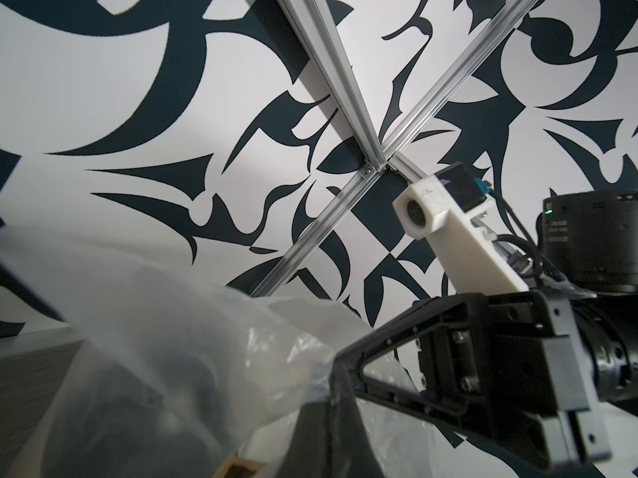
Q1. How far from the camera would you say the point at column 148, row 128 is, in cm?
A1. About 23.8 cm.

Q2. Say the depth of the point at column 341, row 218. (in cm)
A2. About 63.2 cm.

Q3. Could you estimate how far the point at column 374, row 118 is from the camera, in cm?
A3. About 48.0 cm.

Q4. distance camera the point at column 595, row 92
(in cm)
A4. About 47.2 cm.

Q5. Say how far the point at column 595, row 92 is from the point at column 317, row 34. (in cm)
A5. About 56.0 cm.

